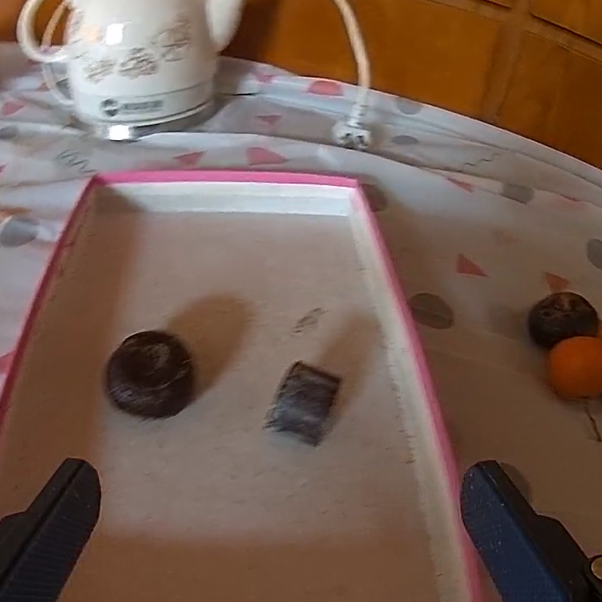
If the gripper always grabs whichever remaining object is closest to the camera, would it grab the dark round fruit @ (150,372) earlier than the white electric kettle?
yes

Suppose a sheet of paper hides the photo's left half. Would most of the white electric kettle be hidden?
yes

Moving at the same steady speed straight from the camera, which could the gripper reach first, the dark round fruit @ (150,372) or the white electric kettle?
the dark round fruit

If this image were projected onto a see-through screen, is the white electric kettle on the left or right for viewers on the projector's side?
left

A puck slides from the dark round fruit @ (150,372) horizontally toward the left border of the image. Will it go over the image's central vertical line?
no

